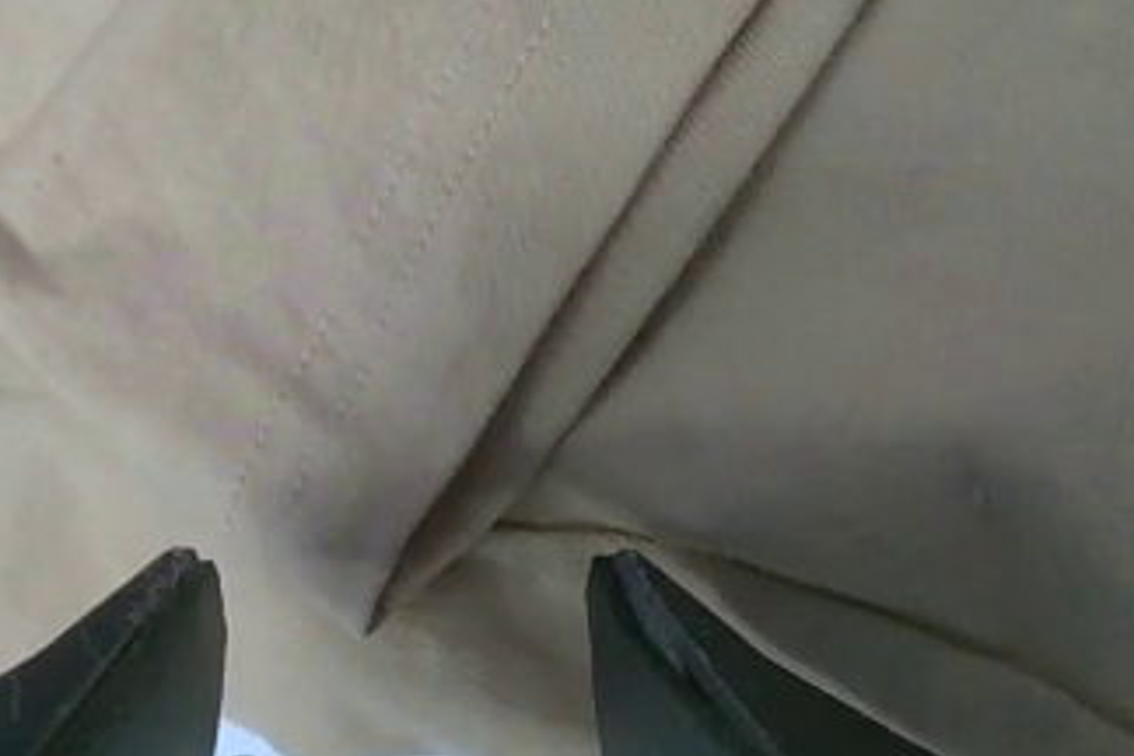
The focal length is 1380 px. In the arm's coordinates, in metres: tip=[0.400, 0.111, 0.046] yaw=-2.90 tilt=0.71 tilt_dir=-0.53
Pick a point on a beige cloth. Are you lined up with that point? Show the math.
Beige cloth: pixel (411, 78)
Spot straight below the gripper: (522, 480)
Gap right in the image: about -0.018 m
Gap up in the image: about 0.047 m
Image right, in the arm's axes = (cos(yaw), sin(yaw)) = (cos(-2.90), sin(-2.90)) = (-0.971, -0.239)
Image up, in the arm's axes = (-sin(yaw), cos(yaw)) = (0.239, -0.971)
Move = gap right * image right + gap up * image up = -0.018 * (-0.971, -0.239) + 0.047 * (0.239, -0.971) = (0.029, -0.041) m
New position = tip + move = (0.400, 0.111) + (0.029, -0.041) = (0.429, 0.070) m
Length of the move = sqrt(0.029^2 + (-0.041)^2) = 0.050 m
Lined up (within 0.02 m)? 0.050 >= 0.02, so no
